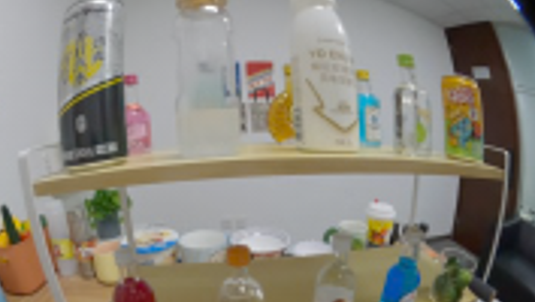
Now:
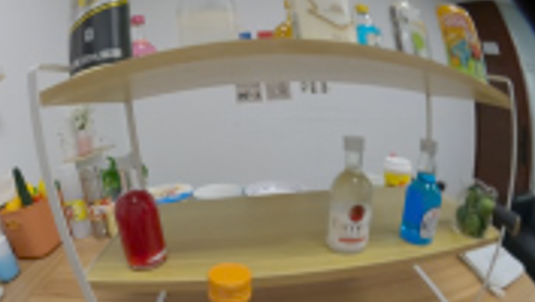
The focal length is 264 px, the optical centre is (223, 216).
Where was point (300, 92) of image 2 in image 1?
hidden
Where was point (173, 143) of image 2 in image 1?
hidden
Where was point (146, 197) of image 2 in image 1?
[144, 287]
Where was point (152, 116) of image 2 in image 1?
hidden
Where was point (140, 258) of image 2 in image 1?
out of view
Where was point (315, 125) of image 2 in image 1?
hidden
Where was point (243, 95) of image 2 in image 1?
hidden
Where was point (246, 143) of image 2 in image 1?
hidden
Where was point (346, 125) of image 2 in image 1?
hidden
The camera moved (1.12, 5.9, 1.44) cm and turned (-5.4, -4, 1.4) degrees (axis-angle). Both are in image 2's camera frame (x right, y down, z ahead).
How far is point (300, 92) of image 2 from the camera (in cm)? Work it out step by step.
Same point in image 1: hidden, so can't triangulate
Estimated depth ≈ 177.6 cm
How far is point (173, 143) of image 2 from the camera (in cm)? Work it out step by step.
Same point in image 1: hidden, so can't triangulate
Estimated depth ≈ 198.0 cm
